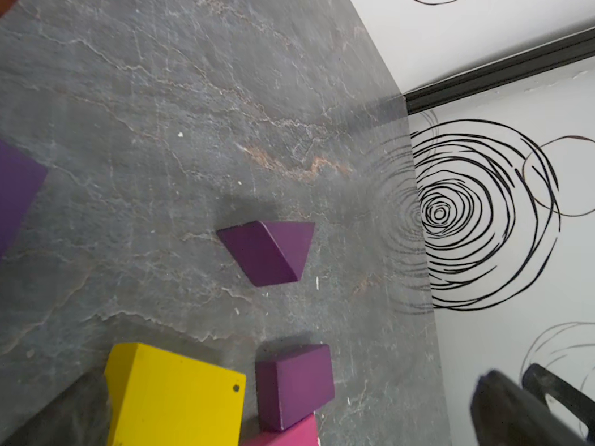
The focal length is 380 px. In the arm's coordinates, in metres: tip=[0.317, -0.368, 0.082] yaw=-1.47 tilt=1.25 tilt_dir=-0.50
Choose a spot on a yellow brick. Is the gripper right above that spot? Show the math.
Yellow brick: pixel (174, 403)
Where the gripper would land: (128, 381)
Offset right in the picture: about 0.021 m
Offset up in the picture: about -0.007 m
Picture right, in the arm's axes = (cos(yaw), sin(yaw)) = (cos(-1.47), sin(-1.47)) = (0.101, -0.995)
Picture up, in the arm's axes = (-sin(yaw), cos(yaw)) = (0.995, 0.101)
Move = offset right * picture right + offset up * picture up = 0.021 * (0.101, -0.995) + (-0.007) * (0.995, 0.101) = (-0.005, -0.022) m
New position = tip + move = (0.317, -0.368) + (-0.005, -0.022) = (0.312, -0.390) m
Distance to move = sqrt((-0.005)^2 + (-0.022)^2) = 0.023 m
Lined up (within 0.02 m)? 0.023 >= 0.02, so no
